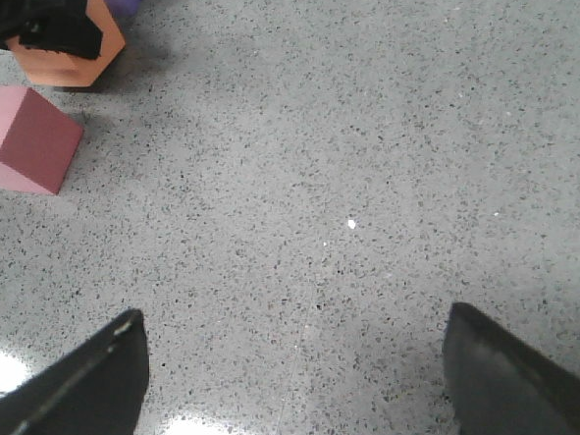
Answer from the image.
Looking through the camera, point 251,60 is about 14.9 in away.
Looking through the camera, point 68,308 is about 13.3 in away.
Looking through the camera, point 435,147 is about 12.1 in away.
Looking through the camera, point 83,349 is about 3.7 in away.
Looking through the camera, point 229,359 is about 11.5 in away.
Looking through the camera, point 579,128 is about 11.2 in away.
